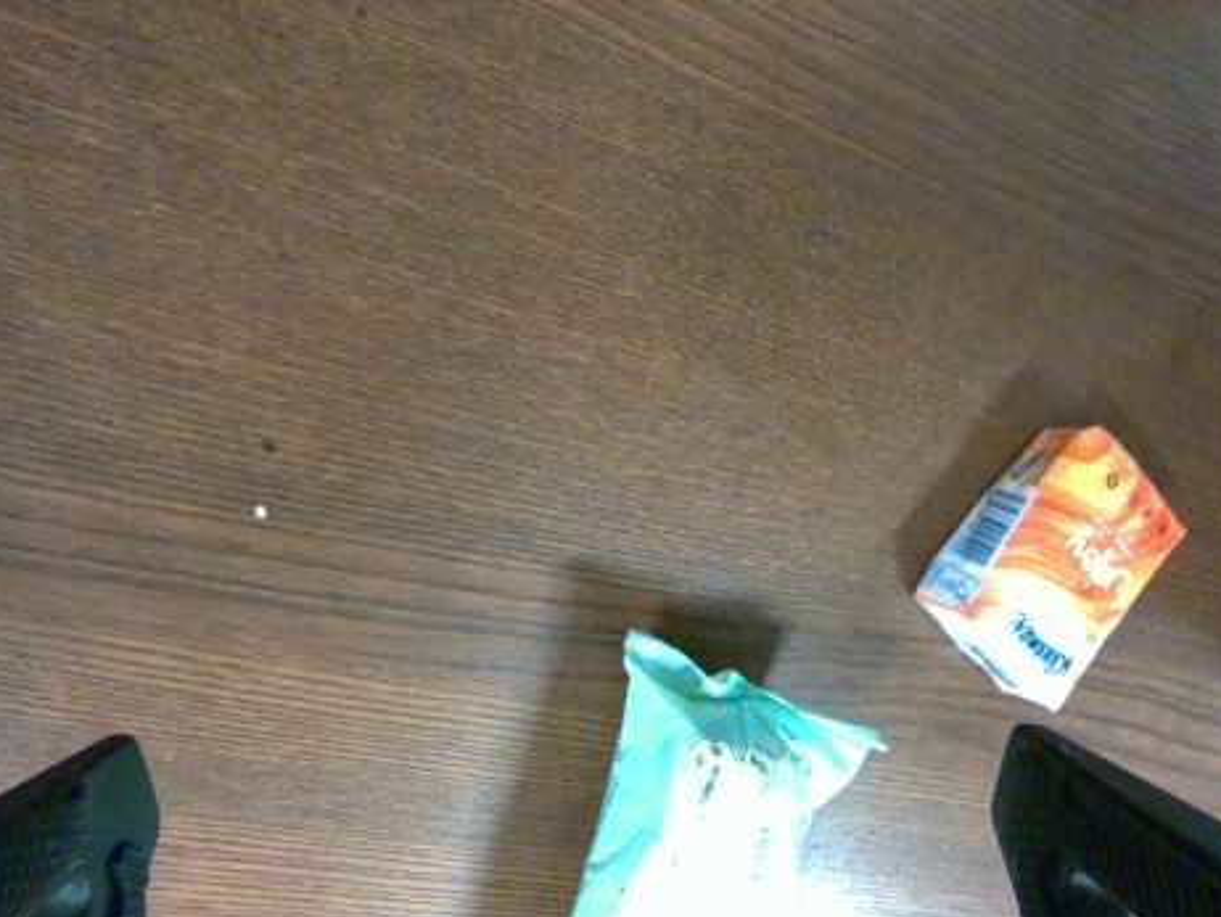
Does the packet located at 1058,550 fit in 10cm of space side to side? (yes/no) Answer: yes
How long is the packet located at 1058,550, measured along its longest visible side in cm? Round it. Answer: Looks like 8cm.
